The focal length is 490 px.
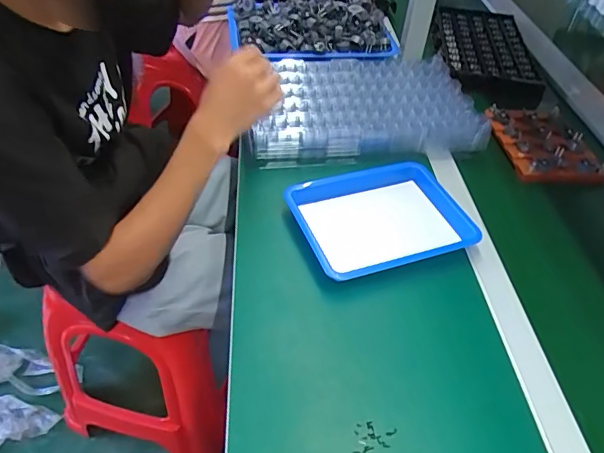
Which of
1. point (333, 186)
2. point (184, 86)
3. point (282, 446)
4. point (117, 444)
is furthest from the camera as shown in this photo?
point (184, 86)

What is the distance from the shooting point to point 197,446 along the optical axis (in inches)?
41.08

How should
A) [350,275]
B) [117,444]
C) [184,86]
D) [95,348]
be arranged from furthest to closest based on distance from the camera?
1. [184,86]
2. [95,348]
3. [117,444]
4. [350,275]

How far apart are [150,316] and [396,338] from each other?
404 millimetres

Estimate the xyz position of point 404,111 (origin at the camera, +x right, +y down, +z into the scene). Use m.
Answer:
(0.162, -0.180, 0.774)

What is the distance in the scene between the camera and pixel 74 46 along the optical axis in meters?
0.63

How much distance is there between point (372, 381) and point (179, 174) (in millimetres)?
330

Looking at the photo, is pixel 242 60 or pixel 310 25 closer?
pixel 242 60

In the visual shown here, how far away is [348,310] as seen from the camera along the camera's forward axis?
0.55 metres

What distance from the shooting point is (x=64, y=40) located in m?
0.61

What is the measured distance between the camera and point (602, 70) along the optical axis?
1682 mm

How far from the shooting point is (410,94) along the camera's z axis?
809mm

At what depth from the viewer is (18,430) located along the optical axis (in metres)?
1.09

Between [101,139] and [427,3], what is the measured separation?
0.59m

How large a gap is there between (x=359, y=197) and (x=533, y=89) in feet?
1.61

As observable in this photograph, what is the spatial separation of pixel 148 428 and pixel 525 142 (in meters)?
0.90

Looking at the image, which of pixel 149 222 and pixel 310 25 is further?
pixel 310 25

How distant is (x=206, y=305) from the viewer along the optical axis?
76.7 centimetres

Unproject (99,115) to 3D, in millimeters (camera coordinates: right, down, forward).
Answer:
(-273, -150, 673)

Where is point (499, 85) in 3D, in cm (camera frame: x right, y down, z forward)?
(35.9, -25.7, 89.3)

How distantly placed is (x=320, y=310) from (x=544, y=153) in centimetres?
48.6

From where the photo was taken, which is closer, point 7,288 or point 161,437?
point 161,437

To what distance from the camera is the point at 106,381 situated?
48.14 inches
